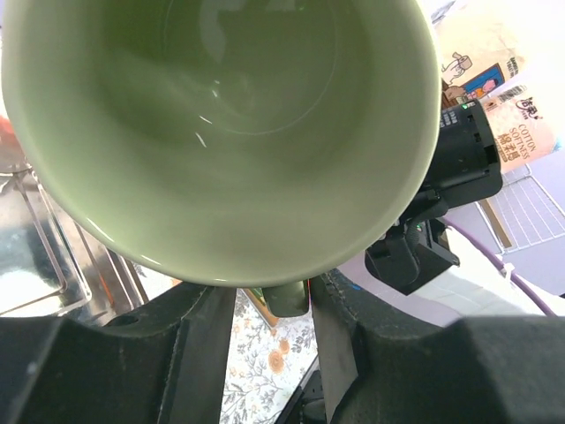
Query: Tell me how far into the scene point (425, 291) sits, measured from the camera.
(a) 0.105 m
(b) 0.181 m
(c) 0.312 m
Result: (c) 0.312 m
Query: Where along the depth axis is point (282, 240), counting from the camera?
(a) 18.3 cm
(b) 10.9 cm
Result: (b) 10.9 cm
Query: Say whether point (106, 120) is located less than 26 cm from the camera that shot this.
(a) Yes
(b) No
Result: (a) Yes
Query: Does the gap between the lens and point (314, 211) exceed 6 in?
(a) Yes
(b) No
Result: (b) No
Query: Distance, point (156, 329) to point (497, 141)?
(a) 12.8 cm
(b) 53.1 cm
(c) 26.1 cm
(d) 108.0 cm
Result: (b) 53.1 cm
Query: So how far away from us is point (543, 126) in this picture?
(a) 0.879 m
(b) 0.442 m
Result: (b) 0.442 m
